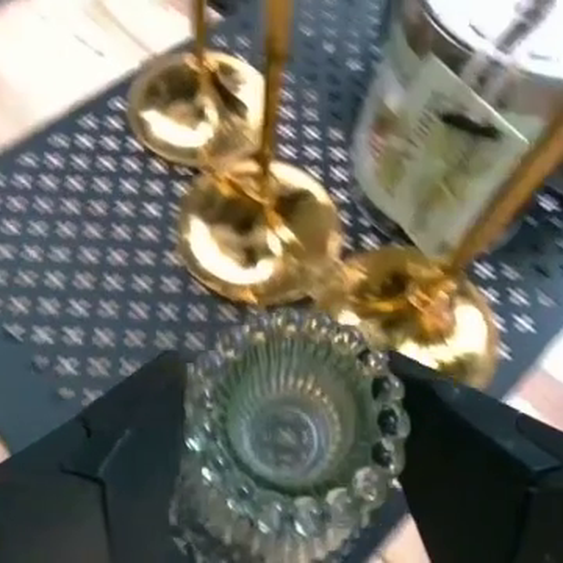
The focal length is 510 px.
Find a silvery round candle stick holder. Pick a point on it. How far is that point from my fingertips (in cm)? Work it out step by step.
Where the fingertips would meet: pixel (288, 371), depth ≈ 10.9 cm
Silvery round candle stick holder: pixel (296, 427), depth ≈ 9.7 cm
Ahead = object depth − fingertip depth = 9.7 − 10.9 = -1.2 cm
Right of the fingertips ≈ 0.0 cm
Down from the fingertips ≈ 0.9 cm
Total distance = √(ahead² + right² + down²) = √((-1.2)² + 0.0² + 0.9²) = 1.5 cm
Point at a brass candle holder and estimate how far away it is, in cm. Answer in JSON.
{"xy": [257, 210], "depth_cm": 19.1}
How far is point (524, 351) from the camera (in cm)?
18.8
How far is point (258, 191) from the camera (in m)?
0.18
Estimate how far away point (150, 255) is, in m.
0.20
